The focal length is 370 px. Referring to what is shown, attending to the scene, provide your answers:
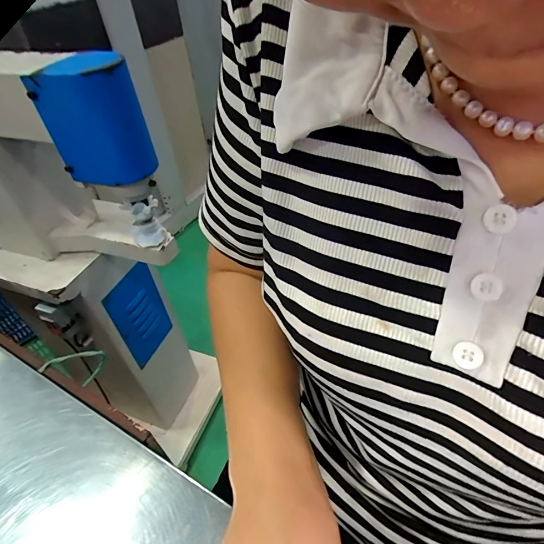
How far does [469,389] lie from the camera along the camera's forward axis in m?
0.150

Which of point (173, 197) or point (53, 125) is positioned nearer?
point (53, 125)

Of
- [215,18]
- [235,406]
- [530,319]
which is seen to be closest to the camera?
[530,319]

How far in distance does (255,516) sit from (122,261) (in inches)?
25.80

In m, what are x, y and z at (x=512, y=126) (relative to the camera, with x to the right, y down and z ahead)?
(0.094, -0.057, 0.142)

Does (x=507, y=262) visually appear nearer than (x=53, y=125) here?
Yes

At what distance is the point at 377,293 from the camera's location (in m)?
0.169

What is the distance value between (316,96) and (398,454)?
7.60 inches

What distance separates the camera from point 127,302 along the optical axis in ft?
2.570

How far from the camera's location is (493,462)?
15.5 centimetres

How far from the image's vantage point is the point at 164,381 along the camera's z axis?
1.049 m

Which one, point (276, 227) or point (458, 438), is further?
point (276, 227)

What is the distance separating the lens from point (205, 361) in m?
1.207

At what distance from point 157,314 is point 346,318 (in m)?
0.779

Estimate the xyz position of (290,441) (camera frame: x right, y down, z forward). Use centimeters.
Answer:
(1.0, 9.5, 20.6)

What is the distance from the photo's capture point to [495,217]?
13.8 centimetres

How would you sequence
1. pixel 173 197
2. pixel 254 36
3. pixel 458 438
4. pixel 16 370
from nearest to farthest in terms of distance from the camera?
pixel 458 438
pixel 254 36
pixel 16 370
pixel 173 197

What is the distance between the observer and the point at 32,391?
1.134ft

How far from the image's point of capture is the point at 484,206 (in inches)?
5.67

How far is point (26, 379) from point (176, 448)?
0.770 meters

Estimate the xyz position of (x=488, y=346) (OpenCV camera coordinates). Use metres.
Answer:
(0.087, 0.030, 0.147)

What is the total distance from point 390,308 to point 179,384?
1056 mm

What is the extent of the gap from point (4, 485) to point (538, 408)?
373 millimetres
